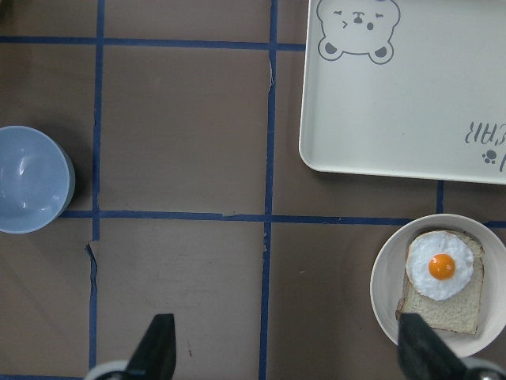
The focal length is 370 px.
Q: With the gripper held still, toward which side of the image should the egg-topped slice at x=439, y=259 be moved to come in line with it?
(A) right (B) left
A: B
Q: The plate at x=387, y=275 needs to end up where the bread at x=455, y=313 is; how far left/right, up/down and forward/back should it go by the camera's axes?
(A) left: 3.5 inches, down: 2.0 inches and back: 0.4 inches (B) right: 3.5 inches, down: 2.0 inches and back: 0.4 inches (C) left: 3.5 inches, up: 2.0 inches and back: 0.4 inches (D) right: 3.5 inches, up: 2.0 inches and back: 0.4 inches
A: B
